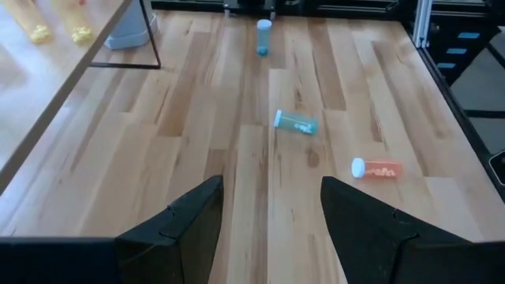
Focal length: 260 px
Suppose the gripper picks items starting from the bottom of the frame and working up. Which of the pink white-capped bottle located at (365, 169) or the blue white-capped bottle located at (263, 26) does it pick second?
The blue white-capped bottle.
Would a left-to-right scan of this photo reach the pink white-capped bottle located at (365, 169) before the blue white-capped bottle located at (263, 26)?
No.
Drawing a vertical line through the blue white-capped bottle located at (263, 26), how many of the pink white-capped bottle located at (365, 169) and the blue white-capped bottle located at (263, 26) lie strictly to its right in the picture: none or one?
One.
